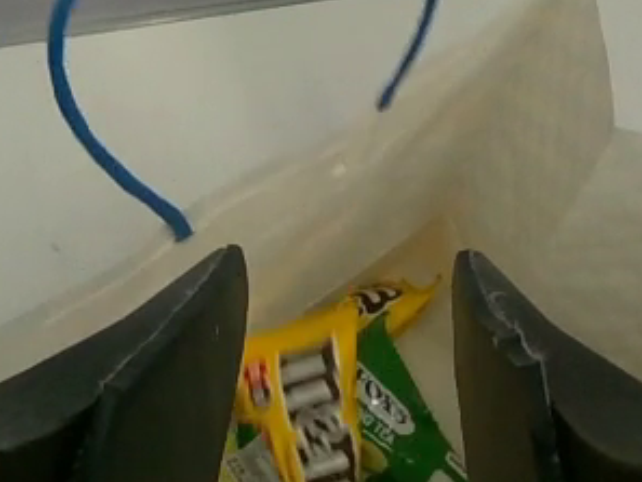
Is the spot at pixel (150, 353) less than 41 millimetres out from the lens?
No.
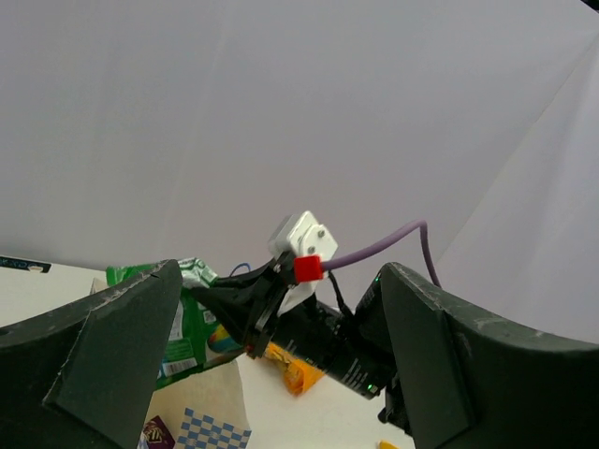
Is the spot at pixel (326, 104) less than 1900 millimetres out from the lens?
Yes.
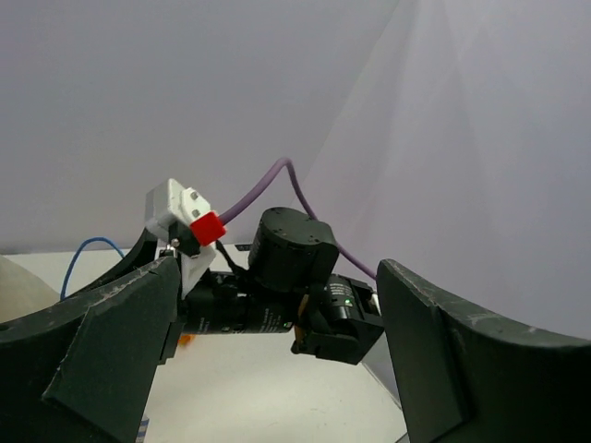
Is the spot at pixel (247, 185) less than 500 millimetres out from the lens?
No.
